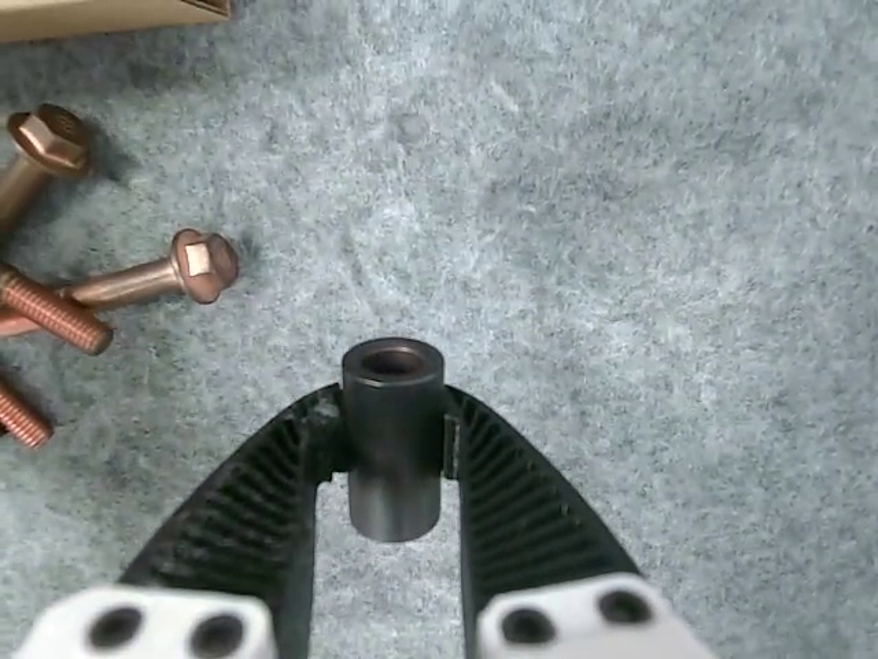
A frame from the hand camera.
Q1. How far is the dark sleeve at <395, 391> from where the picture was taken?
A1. About 11.5 centimetres.

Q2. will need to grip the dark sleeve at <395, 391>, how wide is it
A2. About 1.9 centimetres.

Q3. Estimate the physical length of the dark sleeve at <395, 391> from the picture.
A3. About 4.3 centimetres.

